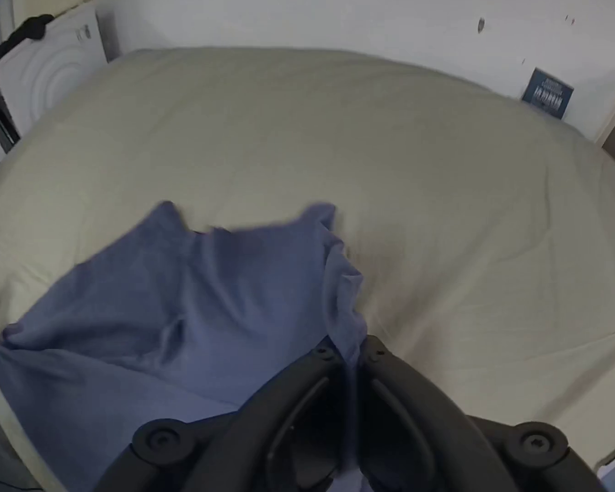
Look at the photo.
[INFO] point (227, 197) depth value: 29.8 centimeters.
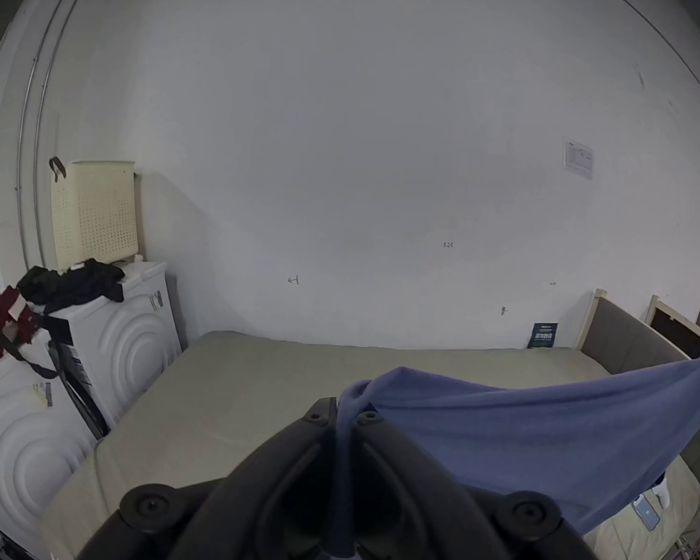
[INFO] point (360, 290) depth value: 111.7 centimeters.
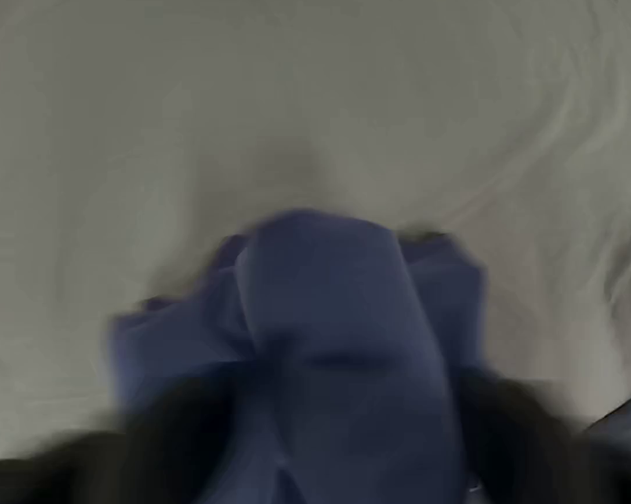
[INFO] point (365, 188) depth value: 21.0 centimeters.
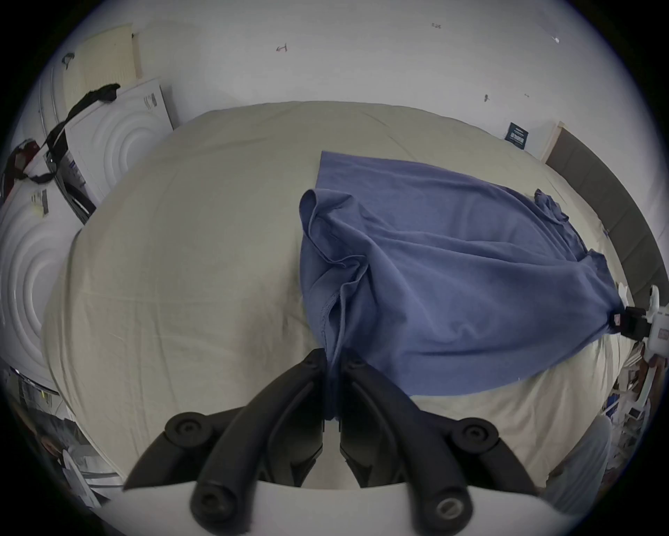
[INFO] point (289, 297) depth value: 16.2 centimeters.
